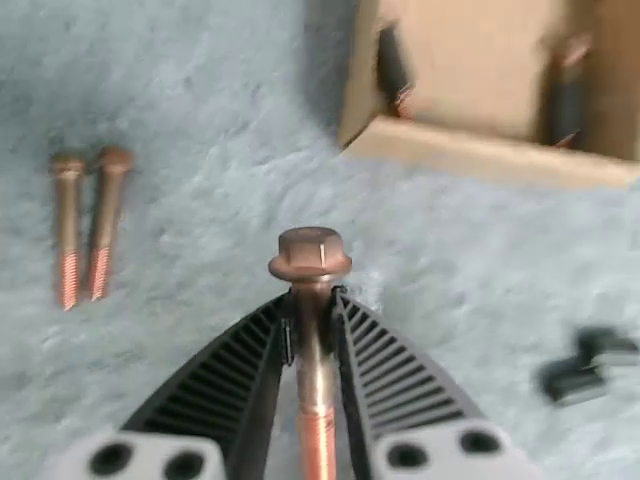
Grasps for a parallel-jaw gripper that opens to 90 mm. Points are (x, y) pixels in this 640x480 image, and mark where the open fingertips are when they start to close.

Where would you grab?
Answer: [[25, 233], [150, 226]]

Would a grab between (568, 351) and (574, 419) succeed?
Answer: Yes

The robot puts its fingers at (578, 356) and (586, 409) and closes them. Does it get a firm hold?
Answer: Yes

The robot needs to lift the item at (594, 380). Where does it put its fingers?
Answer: [[568, 334], [585, 433]]

